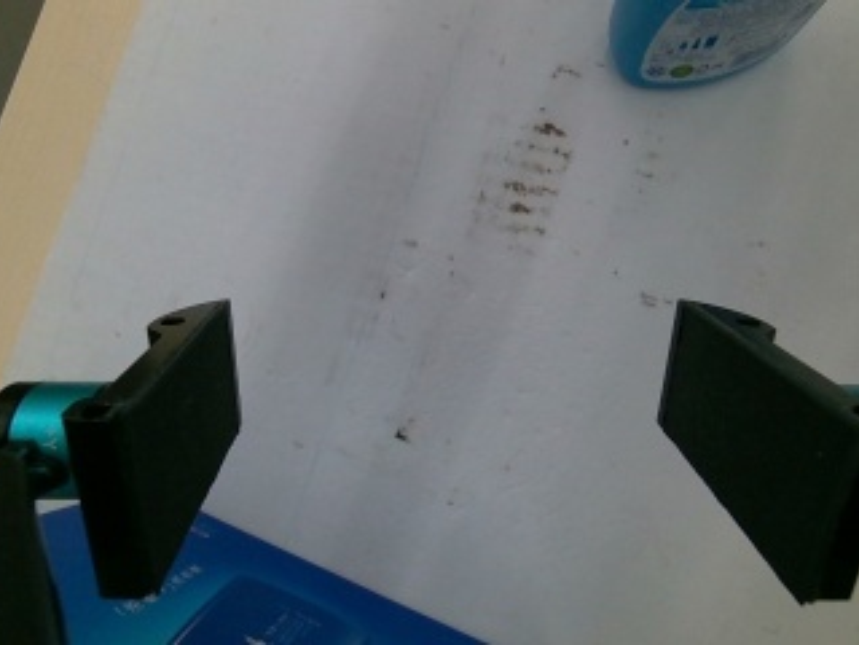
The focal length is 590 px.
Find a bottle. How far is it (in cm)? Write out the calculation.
Pixel: (683, 41)
Edge pixels: (610, 44), (782, 44)
Span in the image = 782 - 610 = 172 px
Physical span ≈ 7.9 cm
Distance from the camera = focal length * physical span / span in the image = 590 * 7.9 / 172 = 27.1 cm
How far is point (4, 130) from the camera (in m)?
0.39
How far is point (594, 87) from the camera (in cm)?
30.7
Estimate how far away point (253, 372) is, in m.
0.33
